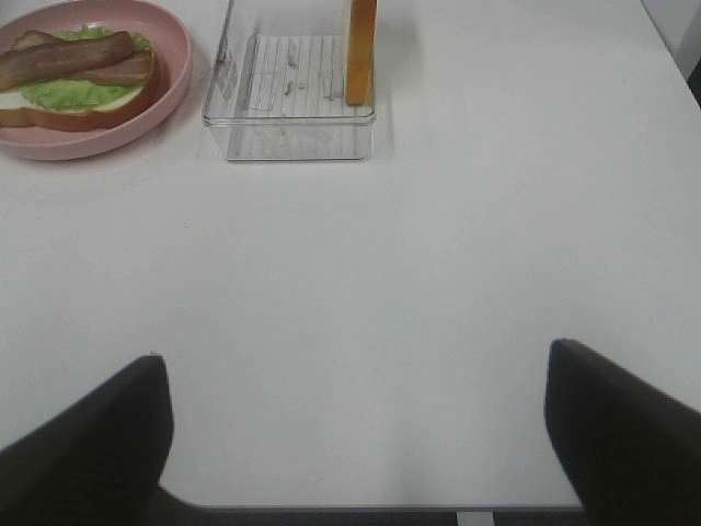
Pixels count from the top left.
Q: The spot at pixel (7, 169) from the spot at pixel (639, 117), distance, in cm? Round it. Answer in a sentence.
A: The vector from the spot at pixel (7, 169) to the spot at pixel (639, 117) has a length of 53 cm.
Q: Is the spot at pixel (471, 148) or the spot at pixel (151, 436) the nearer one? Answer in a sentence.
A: Of the spot at pixel (471, 148) and the spot at pixel (151, 436), the one in front from the camera's view is the spot at pixel (151, 436).
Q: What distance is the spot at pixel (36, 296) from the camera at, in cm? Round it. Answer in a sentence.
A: The camera sees the spot at pixel (36, 296) at a depth of 38 cm.
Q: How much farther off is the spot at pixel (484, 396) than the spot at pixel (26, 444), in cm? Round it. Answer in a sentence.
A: Relative to the camera, the spot at pixel (484, 396) is deeper than the spot at pixel (26, 444) by 25 cm.
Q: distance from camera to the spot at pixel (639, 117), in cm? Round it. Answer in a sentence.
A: The estimated depth of the spot at pixel (639, 117) from the camera is 47 cm.
